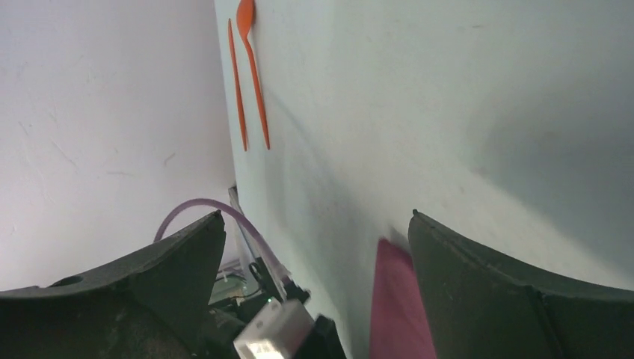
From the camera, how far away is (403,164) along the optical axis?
0.19m

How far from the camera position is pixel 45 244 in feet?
2.08

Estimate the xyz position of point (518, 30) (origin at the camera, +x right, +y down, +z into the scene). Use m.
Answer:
(0.072, -0.054, 0.115)

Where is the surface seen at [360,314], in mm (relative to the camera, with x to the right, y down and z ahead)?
(38, 125, 299)

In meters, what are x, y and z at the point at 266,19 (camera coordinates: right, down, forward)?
(-0.052, -0.157, 0.316)

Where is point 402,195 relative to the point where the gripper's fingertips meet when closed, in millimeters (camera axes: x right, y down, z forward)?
(53, -7, 50)

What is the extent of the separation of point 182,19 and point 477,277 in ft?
1.95

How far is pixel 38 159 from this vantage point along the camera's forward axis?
544 mm

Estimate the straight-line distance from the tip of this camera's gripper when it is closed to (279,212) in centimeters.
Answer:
31.1

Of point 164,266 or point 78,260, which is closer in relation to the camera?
point 164,266

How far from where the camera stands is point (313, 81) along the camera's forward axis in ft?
0.86

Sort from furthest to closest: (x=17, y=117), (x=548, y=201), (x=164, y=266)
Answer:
(x=17, y=117)
(x=548, y=201)
(x=164, y=266)

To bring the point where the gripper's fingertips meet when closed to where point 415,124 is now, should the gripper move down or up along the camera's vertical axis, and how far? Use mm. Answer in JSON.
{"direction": "up", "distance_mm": 47}

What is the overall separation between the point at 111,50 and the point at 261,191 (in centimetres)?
32.5

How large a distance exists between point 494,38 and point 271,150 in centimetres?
31.7

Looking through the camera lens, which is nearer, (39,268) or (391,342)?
(391,342)

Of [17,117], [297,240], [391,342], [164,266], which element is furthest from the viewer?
[17,117]

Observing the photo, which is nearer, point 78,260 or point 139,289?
point 139,289

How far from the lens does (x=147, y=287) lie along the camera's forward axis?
0.08 m

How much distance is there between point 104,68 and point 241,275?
0.62m

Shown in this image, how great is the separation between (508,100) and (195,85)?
1.913 feet

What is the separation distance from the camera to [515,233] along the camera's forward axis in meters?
0.14

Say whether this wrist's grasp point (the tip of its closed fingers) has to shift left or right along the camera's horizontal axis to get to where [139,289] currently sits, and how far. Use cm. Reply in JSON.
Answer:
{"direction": "left", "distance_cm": 4.2}

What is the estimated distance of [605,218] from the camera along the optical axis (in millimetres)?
106

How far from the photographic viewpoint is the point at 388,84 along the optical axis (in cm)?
18.4

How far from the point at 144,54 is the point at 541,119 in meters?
0.59

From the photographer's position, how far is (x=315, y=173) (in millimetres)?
306
